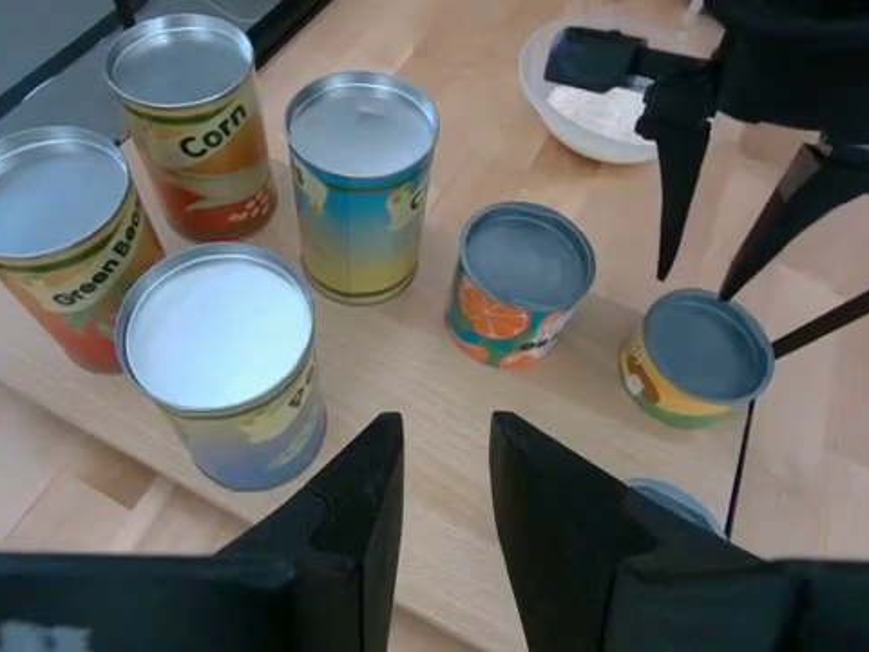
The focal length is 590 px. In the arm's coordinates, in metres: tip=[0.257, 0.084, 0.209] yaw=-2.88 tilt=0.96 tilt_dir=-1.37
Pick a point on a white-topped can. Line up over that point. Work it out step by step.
White-topped can: pixel (216, 317)
Where the gripper would land: (374, 624)
Error right in the picture ≈ -0.066 m
Error up in the picture ≈ 0.076 m
Picture right, in the arm's axes = (cos(yaw), sin(yaw)) = (cos(-2.88), sin(-2.88)) = (-0.966, -0.259)
Picture up, in the arm's axes = (-sin(yaw), cos(yaw)) = (0.259, -0.966)
Move = error right · picture right + error up · picture up = -0.066 · (-0.966, -0.259) + 0.076 · (0.259, -0.966) = (0.083, -0.056) m
New position = tip + move = (0.257, 0.084) + (0.083, -0.056) = (0.340, 0.028) m
Distance to move = √(0.083² + (-0.056)²) = 0.100 m
Lined up before moving (within 0.02 m)? 0.100 ≥ 0.02, so no
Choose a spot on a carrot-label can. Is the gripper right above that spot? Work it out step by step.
Carrot-label can: pixel (696, 359)
Where the gripper would land: (374, 624)
Error right in the picture ≈ 0.153 m
Error up in the picture ≈ 0.108 m
Picture right, in the arm's axes = (cos(yaw), sin(yaw)) = (cos(-2.88), sin(-2.88)) = (-0.966, -0.259)
Picture up, in the arm's axes = (-sin(yaw), cos(yaw)) = (0.259, -0.966)
Move = error right · picture right + error up · picture up = 0.153 · (-0.966, -0.259) + 0.108 · (0.259, -0.966) = (-0.120, -0.144) m
New position = tip + move = (0.257, 0.084) + (-0.120, -0.144) = (0.137, -0.060) m
Distance to move = √((-0.120)² + (-0.144)²) = 0.187 m
Lined up (within 0.02 m)? 0.187 ≥ 0.02, so no
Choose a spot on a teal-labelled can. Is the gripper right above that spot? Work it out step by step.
Teal-labelled can: pixel (525, 268)
Where the gripper would land: (374, 624)
Error right in the picture ≈ 0.065 m
Error up in the picture ≈ 0.141 m
Picture right, in the arm's axes = (cos(yaw), sin(yaw)) = (cos(-2.88), sin(-2.88)) = (-0.966, -0.259)
Picture up, in the arm's axes = (-sin(yaw), cos(yaw)) = (0.259, -0.966)
Move = error right · picture right + error up · picture up = 0.065 · (-0.966, -0.259) + 0.141 · (0.259, -0.966) = (-0.026, -0.153) m
New position = tip + move = (0.257, 0.084) + (-0.026, -0.153) = (0.231, -0.069) m
Distance to move = √((-0.026)² + (-0.153)²) = 0.155 m
Lined up (within 0.02 m)? 0.155 ≥ 0.02, so no
